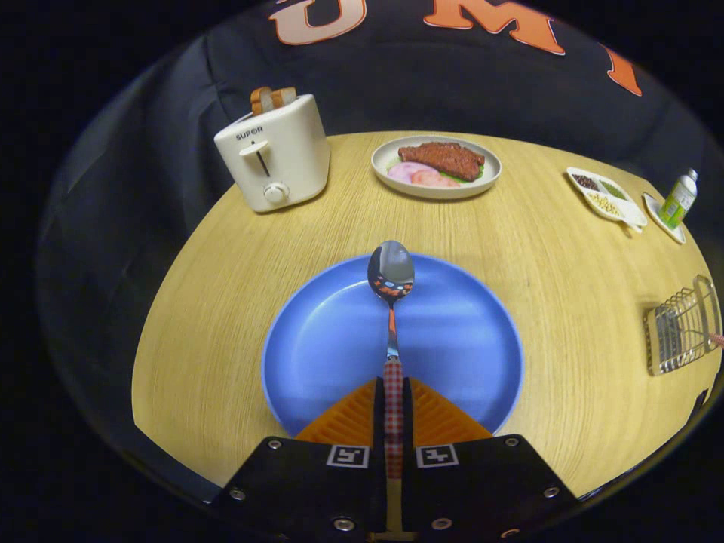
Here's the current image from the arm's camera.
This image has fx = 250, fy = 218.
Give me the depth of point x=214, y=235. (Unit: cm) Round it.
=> 36 centimeters.
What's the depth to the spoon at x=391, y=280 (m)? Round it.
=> 0.20 meters.
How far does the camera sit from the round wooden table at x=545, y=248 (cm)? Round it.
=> 23 centimeters.
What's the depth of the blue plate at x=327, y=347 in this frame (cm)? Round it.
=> 21 centimeters.
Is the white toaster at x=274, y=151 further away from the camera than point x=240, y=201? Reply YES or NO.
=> NO.
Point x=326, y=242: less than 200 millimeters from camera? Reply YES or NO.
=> NO.
